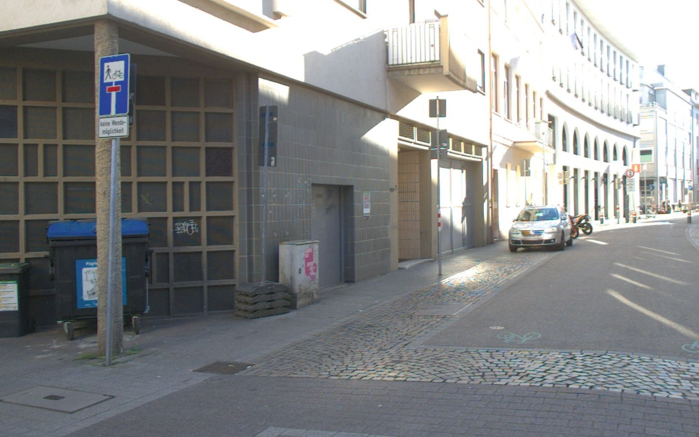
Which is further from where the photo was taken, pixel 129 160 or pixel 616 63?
pixel 616 63

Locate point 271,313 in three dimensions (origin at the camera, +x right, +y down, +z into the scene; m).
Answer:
(-1.17, 1.34, 10.26)

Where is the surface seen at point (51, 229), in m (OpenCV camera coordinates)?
(-4.08, 0.14, 9.39)

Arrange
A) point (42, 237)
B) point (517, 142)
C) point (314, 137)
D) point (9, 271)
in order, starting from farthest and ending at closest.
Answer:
1. point (517, 142)
2. point (314, 137)
3. point (42, 237)
4. point (9, 271)

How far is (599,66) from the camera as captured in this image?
194 ft

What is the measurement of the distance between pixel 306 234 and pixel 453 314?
3.15 m

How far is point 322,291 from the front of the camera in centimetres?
1256

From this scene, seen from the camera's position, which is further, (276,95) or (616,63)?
(616,63)

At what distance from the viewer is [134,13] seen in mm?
7873

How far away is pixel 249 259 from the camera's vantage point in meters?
10.6

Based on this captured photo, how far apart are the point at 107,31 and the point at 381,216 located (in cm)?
879

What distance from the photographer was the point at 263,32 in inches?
414

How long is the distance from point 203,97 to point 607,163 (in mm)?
57476

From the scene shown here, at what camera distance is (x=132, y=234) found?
8.88 metres

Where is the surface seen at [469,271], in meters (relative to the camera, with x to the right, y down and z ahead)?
(2.87, 1.20, 16.49)

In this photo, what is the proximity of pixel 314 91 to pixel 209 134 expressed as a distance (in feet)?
8.67

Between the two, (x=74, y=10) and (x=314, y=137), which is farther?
(x=314, y=137)

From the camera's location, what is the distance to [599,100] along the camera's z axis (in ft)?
193

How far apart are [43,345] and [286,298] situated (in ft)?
12.0

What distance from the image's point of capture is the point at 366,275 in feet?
48.2

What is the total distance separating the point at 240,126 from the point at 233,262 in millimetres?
2007

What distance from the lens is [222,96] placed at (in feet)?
34.6

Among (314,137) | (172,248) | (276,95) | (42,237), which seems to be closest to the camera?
(42,237)
